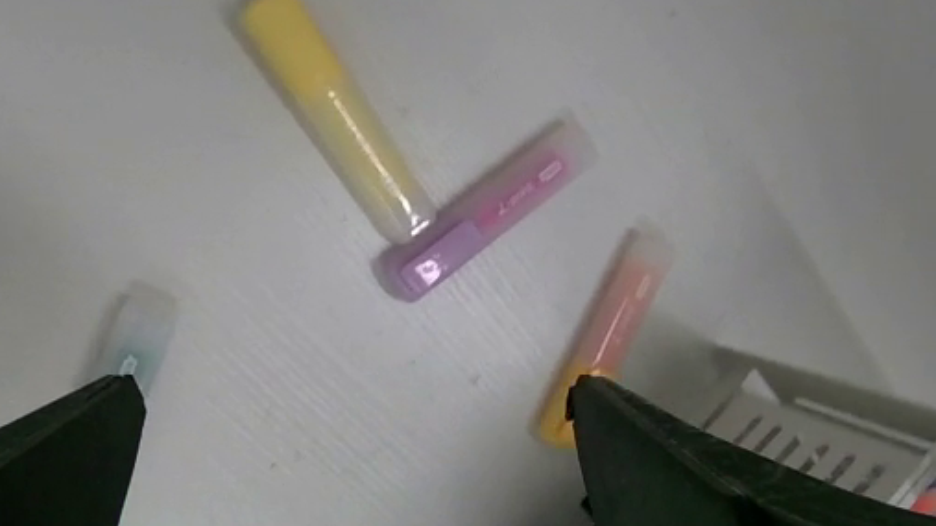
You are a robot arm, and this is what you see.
**Question:** Moving your eyes upward from the bottom of the picture, which do you hit first: the pink highlighter @ (560, 154) or the yellow highlighter @ (298, 56)?
A. the pink highlighter
B. the yellow highlighter
**Answer:** A.

**Question:** If this photo were printed on thin paper and held up to a light, would the pink highlighter @ (560, 154) look to the right or left of the yellow highlighter @ (298, 56) when seen from the back?
A. right
B. left
**Answer:** B.

**Question:** From the camera's view, does putting your hand on the right side of the orange highlighter @ (647, 255) and pushing move the orange highlighter @ (647, 255) toward the yellow highlighter @ (298, 56)?
A. yes
B. no
**Answer:** A.

**Question:** If you pan a magnifier upward starting at the photo's bottom edge, which of the orange highlighter @ (647, 255) or the yellow highlighter @ (298, 56) does it pass over first?
A. the yellow highlighter
B. the orange highlighter
**Answer:** B.

